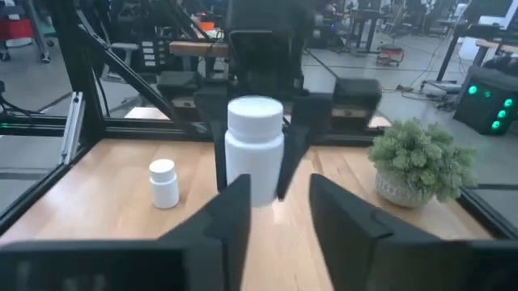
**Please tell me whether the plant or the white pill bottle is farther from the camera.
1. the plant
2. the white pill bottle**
1

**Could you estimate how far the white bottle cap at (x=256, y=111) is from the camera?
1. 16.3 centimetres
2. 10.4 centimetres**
1

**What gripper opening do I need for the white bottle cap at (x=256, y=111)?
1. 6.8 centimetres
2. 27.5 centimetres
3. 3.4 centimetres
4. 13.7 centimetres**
3

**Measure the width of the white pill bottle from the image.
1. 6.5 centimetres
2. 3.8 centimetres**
2

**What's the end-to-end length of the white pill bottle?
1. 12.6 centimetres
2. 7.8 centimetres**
2

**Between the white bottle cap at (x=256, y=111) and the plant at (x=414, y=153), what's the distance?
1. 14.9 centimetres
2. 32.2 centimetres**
2

